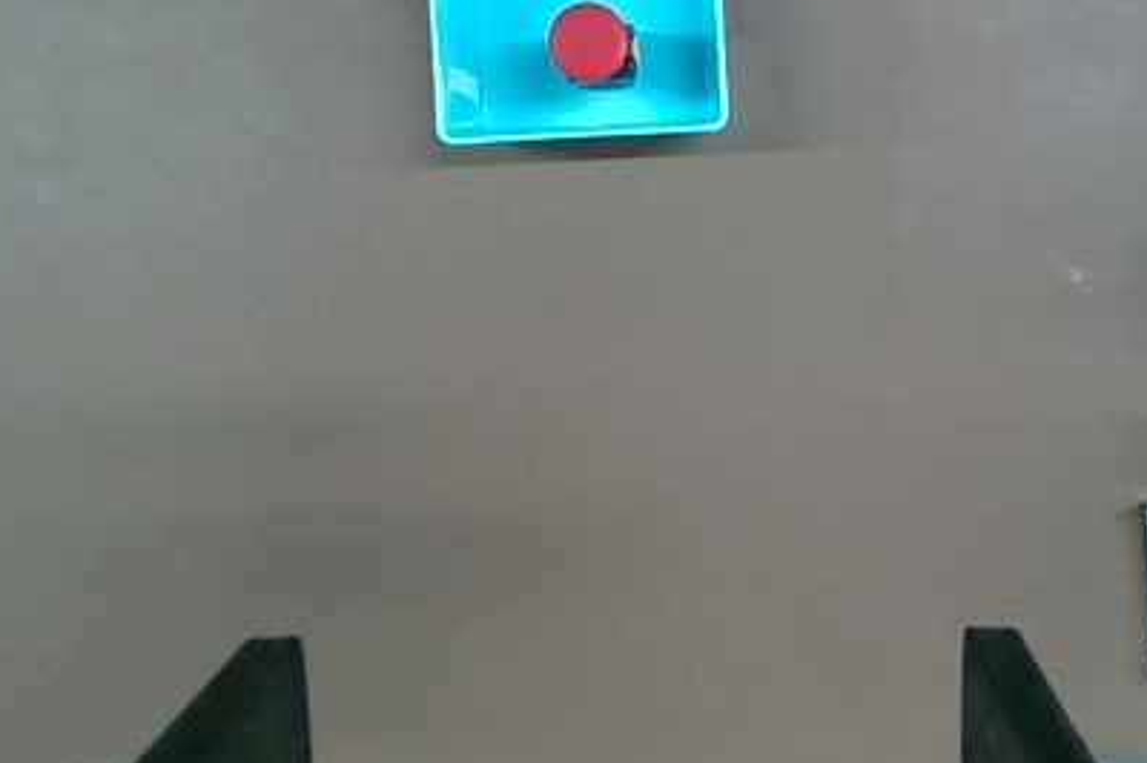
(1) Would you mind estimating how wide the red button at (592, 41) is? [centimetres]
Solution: 3.9 centimetres.
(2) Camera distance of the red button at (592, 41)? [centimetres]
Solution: 53.4 centimetres.
